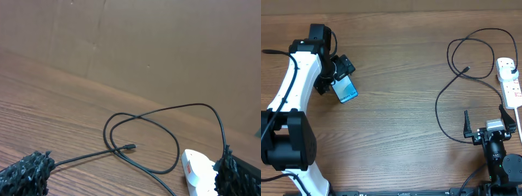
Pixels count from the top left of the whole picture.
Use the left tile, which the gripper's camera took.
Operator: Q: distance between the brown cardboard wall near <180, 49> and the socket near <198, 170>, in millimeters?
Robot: 390 mm
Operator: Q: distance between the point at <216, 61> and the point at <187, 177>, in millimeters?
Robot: 406 mm
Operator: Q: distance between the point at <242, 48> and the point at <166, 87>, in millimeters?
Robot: 271 mm
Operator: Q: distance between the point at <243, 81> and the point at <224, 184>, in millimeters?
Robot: 607 mm
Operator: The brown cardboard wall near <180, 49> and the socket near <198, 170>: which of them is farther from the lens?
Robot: The brown cardboard wall
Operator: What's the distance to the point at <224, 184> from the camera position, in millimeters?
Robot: 90 mm
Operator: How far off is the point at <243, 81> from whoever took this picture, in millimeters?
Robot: 587 mm
